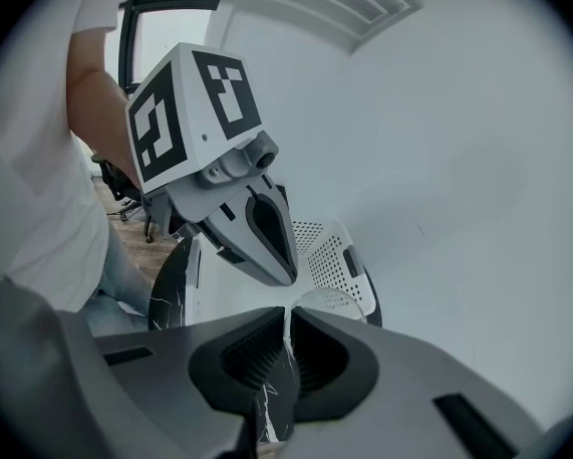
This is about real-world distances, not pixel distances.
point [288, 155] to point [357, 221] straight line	54 centimetres
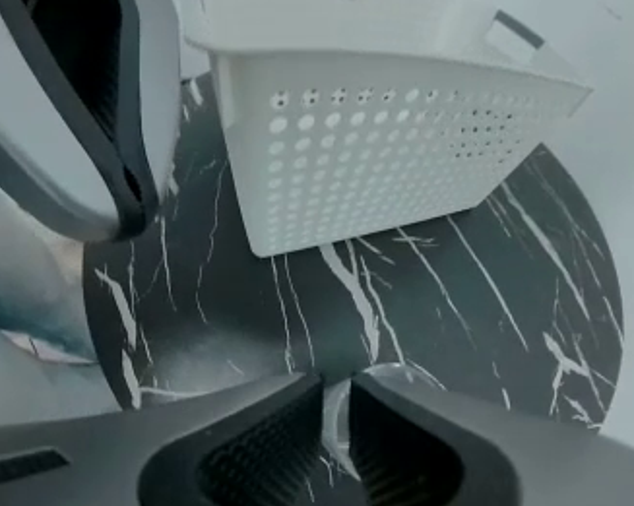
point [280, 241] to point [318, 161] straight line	11 centimetres
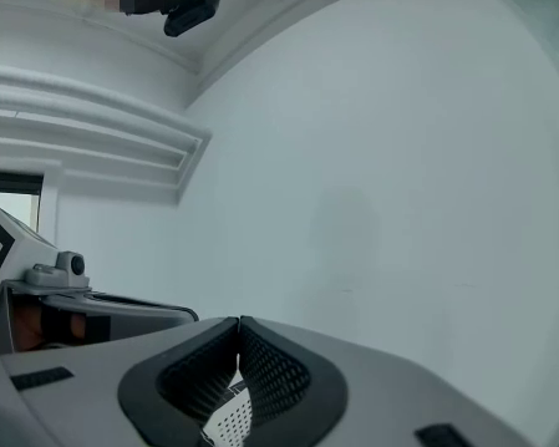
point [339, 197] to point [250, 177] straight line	49 centimetres
